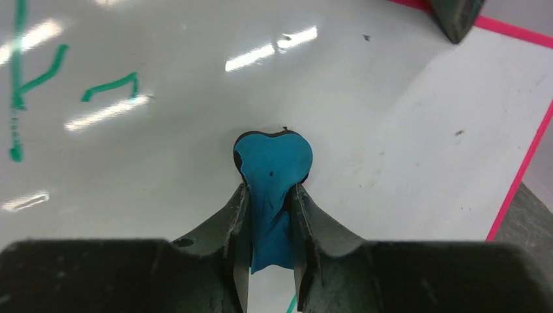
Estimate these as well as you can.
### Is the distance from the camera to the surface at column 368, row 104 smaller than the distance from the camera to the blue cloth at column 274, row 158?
No

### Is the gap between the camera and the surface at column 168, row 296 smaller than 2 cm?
No

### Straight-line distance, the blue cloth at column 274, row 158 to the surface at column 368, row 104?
64 mm

